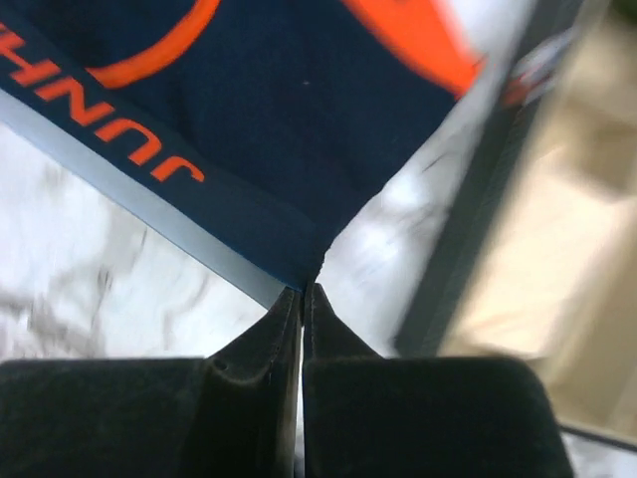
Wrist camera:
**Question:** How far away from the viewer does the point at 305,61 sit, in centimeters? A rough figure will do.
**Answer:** 21 centimeters

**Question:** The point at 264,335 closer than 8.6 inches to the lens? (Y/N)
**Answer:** Y

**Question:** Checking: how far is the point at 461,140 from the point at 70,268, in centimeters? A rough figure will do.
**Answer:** 24 centimeters

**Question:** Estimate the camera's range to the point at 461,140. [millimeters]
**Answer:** 228 millimeters

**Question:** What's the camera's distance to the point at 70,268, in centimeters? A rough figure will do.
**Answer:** 22 centimeters

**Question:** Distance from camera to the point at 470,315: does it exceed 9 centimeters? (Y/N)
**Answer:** Y

